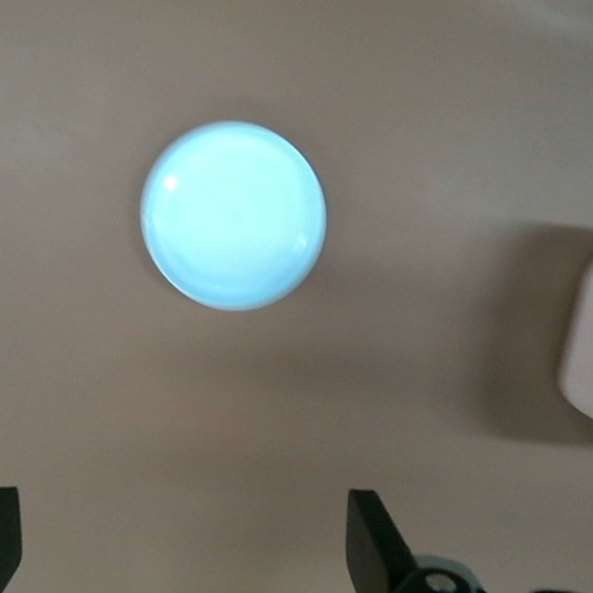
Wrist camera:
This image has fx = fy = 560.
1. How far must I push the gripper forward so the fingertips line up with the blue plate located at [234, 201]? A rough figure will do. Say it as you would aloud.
Forty-three centimetres.
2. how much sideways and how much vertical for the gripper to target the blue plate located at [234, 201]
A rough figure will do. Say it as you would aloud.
Three centimetres to the right and fourteen centimetres up.
